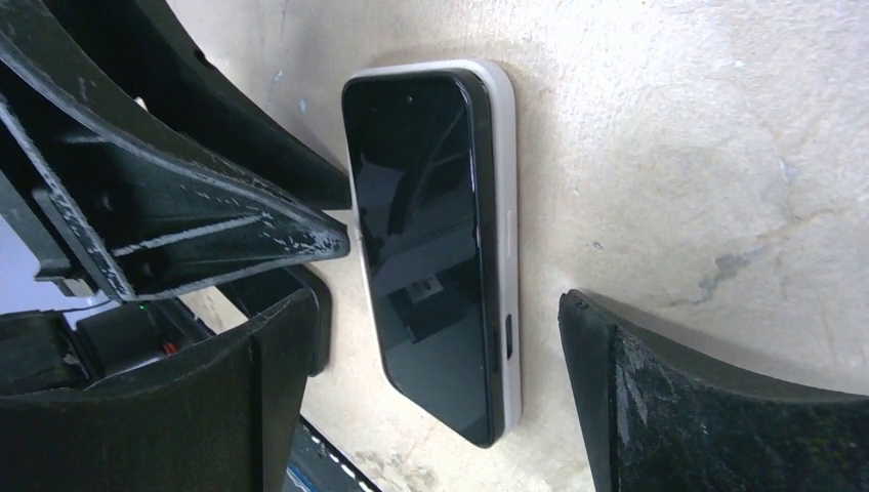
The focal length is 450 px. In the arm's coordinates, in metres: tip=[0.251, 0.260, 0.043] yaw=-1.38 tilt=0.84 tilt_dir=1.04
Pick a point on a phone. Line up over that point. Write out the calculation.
Phone: at (430, 236)
Where the gripper would land: (460, 286)
Error right in the picture ≈ -0.013 m
Error up in the picture ≈ 0.016 m
Picture right, in the arm's axes = (cos(yaw), sin(yaw)) = (cos(-1.38), sin(-1.38)) = (0.190, -0.982)
Picture up, in the arm's axes = (-sin(yaw), cos(yaw)) = (0.982, 0.190)
Move = error right * picture right + error up * picture up = -0.013 * (0.190, -0.982) + 0.016 * (0.982, 0.190) = (0.013, 0.016) m
New position = tip + move = (0.251, 0.260) + (0.013, 0.016) = (0.264, 0.276) m
Length of the move = sqrt(0.013^2 + 0.016^2) = 0.021 m
Lined up before moving (within 0.02 m)? 0.021 >= 0.02, so no
